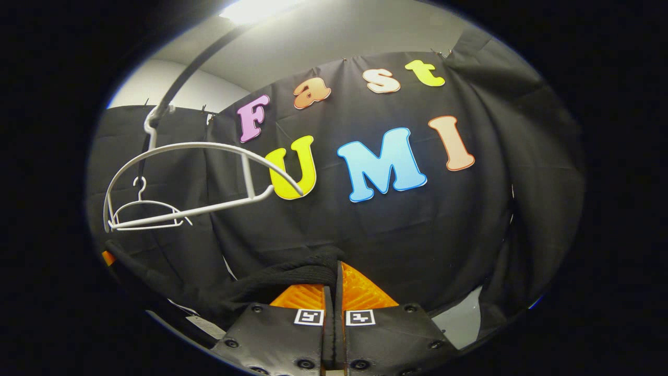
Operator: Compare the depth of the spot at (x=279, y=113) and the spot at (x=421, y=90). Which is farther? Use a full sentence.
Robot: Comparing the spot at (x=279, y=113) with the spot at (x=421, y=90), the object at greater depth is the spot at (x=279, y=113).
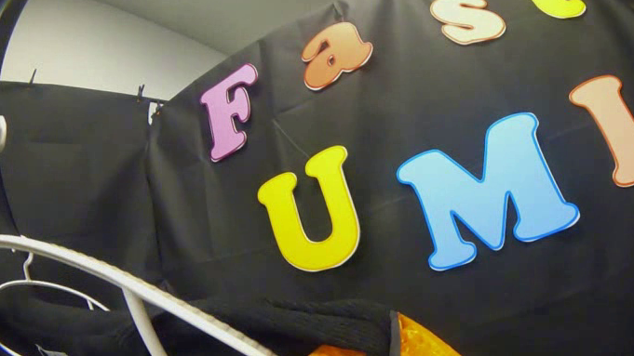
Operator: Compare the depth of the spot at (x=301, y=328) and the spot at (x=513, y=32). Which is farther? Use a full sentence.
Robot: Comparing the spot at (x=301, y=328) with the spot at (x=513, y=32), the object at greater depth is the spot at (x=513, y=32).
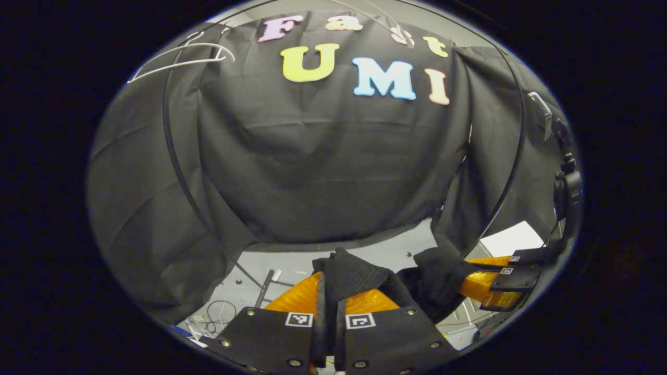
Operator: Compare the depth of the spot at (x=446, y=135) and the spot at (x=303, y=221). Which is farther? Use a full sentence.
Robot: Comparing the spot at (x=446, y=135) with the spot at (x=303, y=221), the object at greater depth is the spot at (x=303, y=221).
